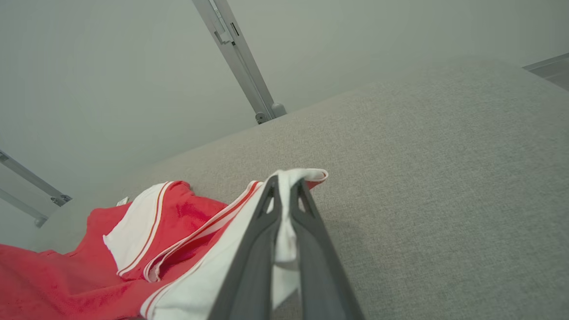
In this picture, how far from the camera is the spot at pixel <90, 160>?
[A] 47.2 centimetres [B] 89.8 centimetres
B
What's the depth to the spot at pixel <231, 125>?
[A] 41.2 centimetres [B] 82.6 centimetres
B
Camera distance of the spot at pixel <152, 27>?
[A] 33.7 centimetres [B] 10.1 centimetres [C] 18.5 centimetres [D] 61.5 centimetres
D
